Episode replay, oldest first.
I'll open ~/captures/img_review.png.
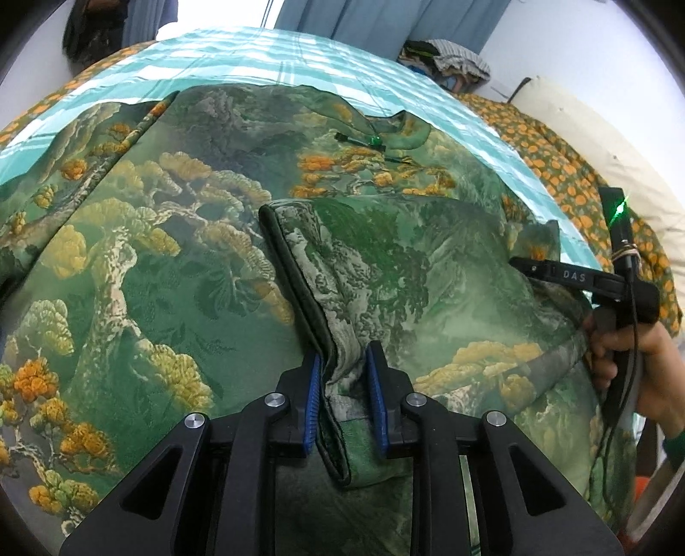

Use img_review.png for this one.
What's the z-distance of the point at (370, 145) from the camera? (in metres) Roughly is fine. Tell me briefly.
Looks like 0.20 metres.
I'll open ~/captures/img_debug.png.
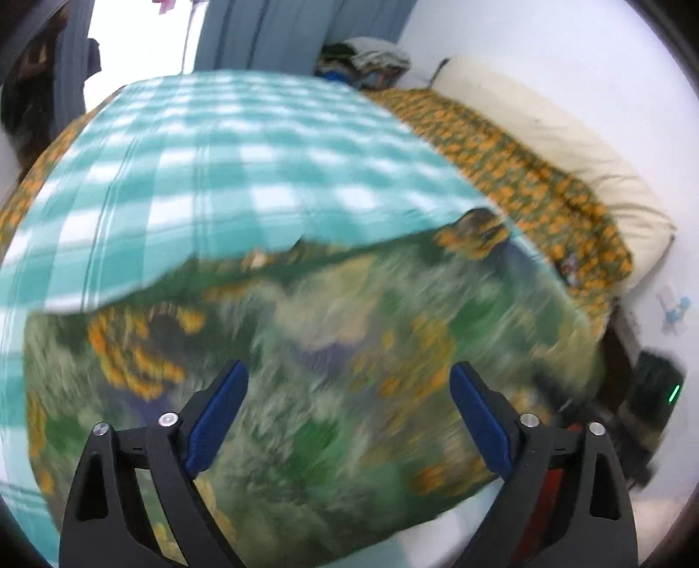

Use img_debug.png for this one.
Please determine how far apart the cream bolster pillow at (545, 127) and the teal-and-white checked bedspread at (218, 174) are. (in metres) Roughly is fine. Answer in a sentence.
They're about 1.36 metres apart.
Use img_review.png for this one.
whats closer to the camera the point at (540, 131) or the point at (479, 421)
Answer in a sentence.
Pretty sure it's the point at (479, 421).
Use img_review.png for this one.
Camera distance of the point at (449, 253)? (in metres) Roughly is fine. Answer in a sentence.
I'd say 0.16 metres.
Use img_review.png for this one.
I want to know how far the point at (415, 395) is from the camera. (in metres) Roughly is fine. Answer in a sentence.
It's about 0.07 metres away.
